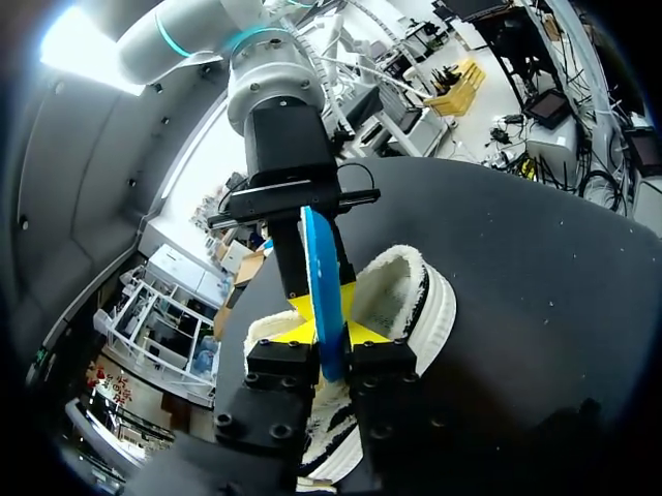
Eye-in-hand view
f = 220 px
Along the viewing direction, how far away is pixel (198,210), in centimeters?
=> 425 centimeters
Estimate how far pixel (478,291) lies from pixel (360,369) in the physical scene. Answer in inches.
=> 4 inches
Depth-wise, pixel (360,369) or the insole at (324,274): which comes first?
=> pixel (360,369)
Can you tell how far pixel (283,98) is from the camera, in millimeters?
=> 170 millimeters
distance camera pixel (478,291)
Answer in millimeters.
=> 132 millimeters
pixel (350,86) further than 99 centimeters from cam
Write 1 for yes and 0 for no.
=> 1
